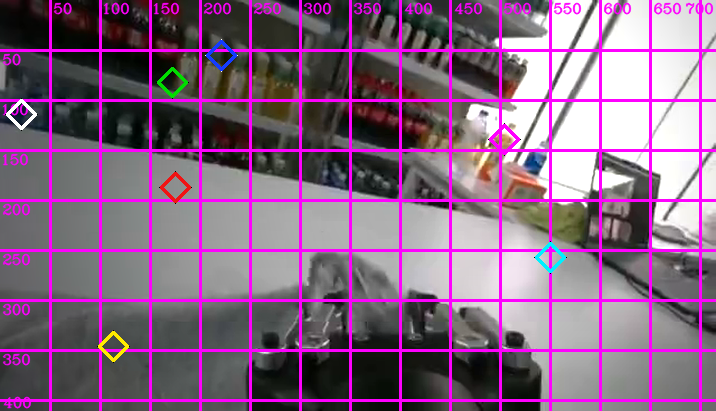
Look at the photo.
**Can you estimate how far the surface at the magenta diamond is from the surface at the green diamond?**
Around 1120 mm.

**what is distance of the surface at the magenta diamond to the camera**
Around 1299 mm.

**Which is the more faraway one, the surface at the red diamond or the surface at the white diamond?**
The surface at the white diamond.

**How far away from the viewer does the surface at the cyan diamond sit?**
Around 753 mm.

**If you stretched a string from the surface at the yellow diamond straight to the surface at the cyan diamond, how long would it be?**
Around 757 mm.

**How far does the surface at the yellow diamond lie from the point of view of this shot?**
Around 224 mm.

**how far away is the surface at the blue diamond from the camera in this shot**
Around 1173 mm.

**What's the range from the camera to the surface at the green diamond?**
Around 1162 mm.

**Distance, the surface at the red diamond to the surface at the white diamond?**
Around 974 mm.

